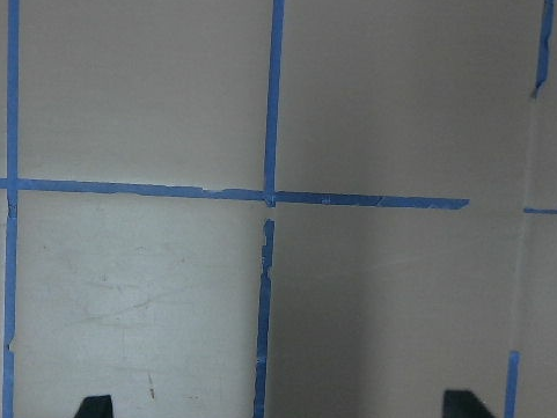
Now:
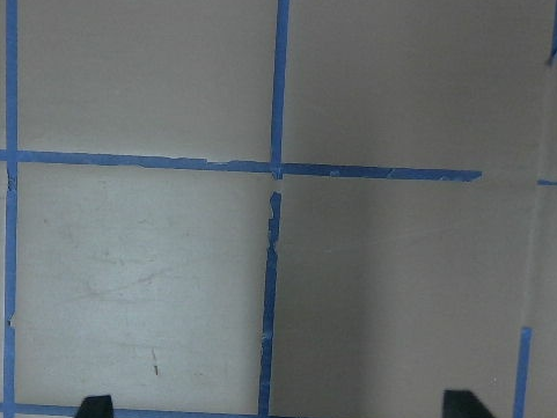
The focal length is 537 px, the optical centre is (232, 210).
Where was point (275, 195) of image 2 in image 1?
[268, 222]
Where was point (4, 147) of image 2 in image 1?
[4, 175]
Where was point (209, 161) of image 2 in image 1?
[204, 189]
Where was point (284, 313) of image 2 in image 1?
[277, 337]
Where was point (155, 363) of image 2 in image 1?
[151, 386]
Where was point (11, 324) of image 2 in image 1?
[10, 348]
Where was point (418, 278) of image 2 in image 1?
[408, 303]
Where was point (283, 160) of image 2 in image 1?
[276, 188]
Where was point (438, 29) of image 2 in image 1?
[426, 62]
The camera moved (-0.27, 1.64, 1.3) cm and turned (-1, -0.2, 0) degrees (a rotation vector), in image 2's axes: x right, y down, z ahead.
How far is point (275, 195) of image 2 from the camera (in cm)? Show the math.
Match in image 1: (268, 222)
Lens distortion: small
Without the rotation = (268, 222) rotated by (1, 0.2, 0) degrees = (270, 213)
Disparity in y = 213 - 195 = 18 px
Pixels from centre = 213 - 210 = 3 px
Depth = (focal length * move down - pixels from centre * move ahead) / disparity = (537 * 1.64 - 3 * 1.3) / 18 = (880.68 - 3.9) / 18 = 876.78 / 18 = 48.7 cm
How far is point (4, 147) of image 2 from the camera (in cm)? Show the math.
Match in image 1: (4, 175)
Lens distortion: small
Without the rotation = (4, 175) rotated by (1, 0.2, 0) degrees = (6, 166)
Disparity in y = 166 - 147 = 19 px
Pixels from centre = 166 - 210 = -44 px
Depth = (focal length * move down - pixels from centre * move ahead) / disparity = (537 * 1.64 - (-44) * 1.3) / 19 = (880.68 - (-57.2)) / 19 = 937.88 / 19 = 49.4 cm
